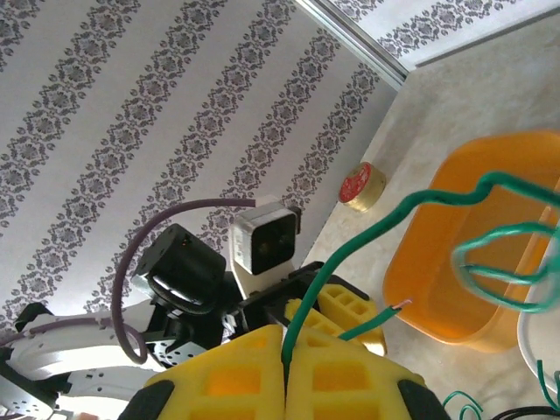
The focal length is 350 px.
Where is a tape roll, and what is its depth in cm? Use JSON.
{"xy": [364, 184], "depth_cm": 66.4}
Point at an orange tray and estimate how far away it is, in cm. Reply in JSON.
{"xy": [446, 311], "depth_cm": 41.5}
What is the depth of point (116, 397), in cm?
45.4
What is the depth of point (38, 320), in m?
0.424
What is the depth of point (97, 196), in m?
0.716
